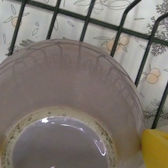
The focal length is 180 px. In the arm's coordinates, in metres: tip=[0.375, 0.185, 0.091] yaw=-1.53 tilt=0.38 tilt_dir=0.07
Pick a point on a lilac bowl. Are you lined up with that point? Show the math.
Lilac bowl: pixel (61, 93)
Going straight down, the gripper lands at: (60, 139)
Error right in the image: about 0.001 m
Error up in the image: about 0.025 m
Image right, in the arm's axes = (cos(yaw), sin(yaw)) = (cos(-1.53), sin(-1.53)) = (0.041, -0.999)
Image up, in the arm's axes = (-sin(yaw), cos(yaw)) = (0.999, 0.041)
Move = error right * image right + error up * image up = 0.001 * (0.041, -0.999) + 0.025 * (0.999, 0.041) = (0.025, 0.000) m
New position = tip + move = (0.375, 0.185) + (0.025, 0.000) = (0.400, 0.185) m
Distance to move = sqrt(0.025^2 + 0.000^2) = 0.025 m
Lined up (within 0.02 m)? 0.025 >= 0.02, so no
